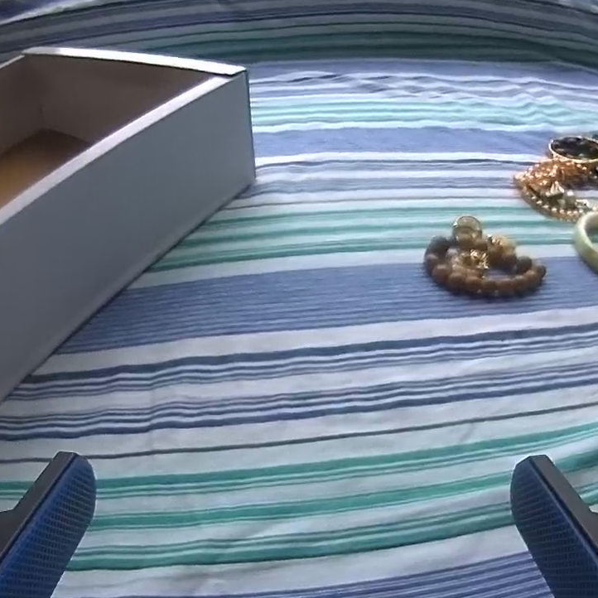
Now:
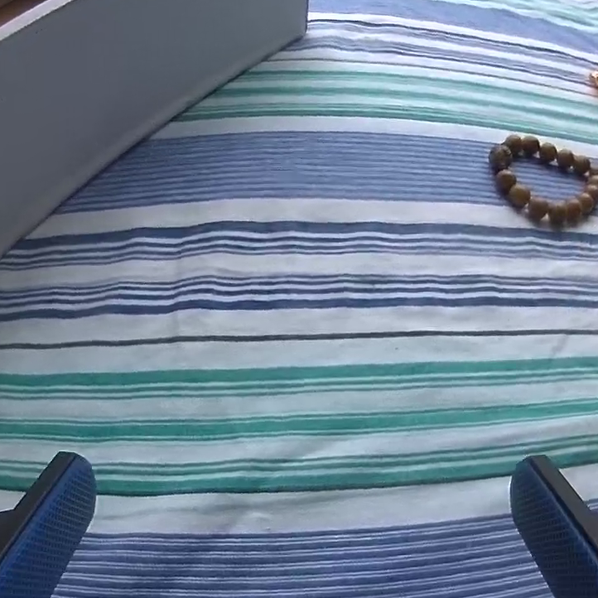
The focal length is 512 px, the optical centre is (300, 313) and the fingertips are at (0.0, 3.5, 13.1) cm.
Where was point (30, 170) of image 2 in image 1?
[32, 320]
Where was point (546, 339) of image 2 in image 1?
[455, 429]
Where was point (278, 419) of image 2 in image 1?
[229, 509]
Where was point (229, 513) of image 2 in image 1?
[193, 580]
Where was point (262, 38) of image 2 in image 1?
[217, 190]
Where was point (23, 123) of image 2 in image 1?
[24, 285]
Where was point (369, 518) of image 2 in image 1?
[303, 581]
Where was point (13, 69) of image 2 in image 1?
[12, 243]
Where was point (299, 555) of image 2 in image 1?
out of view
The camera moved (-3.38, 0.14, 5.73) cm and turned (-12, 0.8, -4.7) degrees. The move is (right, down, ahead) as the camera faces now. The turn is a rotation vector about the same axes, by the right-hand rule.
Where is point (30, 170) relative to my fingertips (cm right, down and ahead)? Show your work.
In image 1: (32, 320)
Lens distortion: too large to triangulate
Estimated depth ≈ 20.9 cm
Right of the camera ≈ -12.6 cm
Down from the camera ≈ -6.7 cm
Offset = (right, down, depth) − fingertips = (-12.6, -6.7, 20.9) − (0.0, 3.5, 13.1) = (-12.6, -10.2, 7.8) cm
Would the fingertips close on that exact spot? no
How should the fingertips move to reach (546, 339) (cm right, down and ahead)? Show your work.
In image 1: (455, 429)
Lens distortion: too large to triangulate
Estimated depth ≈ 21.0 cm
Right of the camera ≈ 11.0 cm
Down from the camera ≈ 1.1 cm
Offset = (right, down, depth) − fingertips = (11.0, 1.1, 21.0) − (0.0, 3.5, 13.1) = (11.0, -2.4, 7.9) cm
Would the fingertips close on that exact spot? no
